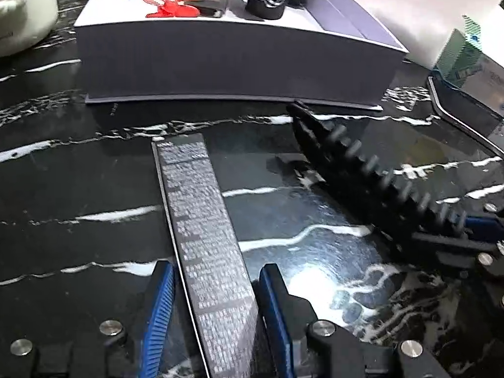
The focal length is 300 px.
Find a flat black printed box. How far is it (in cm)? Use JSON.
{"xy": [205, 254], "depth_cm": 11.7}
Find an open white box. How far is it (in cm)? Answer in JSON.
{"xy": [240, 56], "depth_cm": 17.1}
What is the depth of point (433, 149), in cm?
19.9
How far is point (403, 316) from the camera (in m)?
0.125
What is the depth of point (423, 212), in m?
0.125
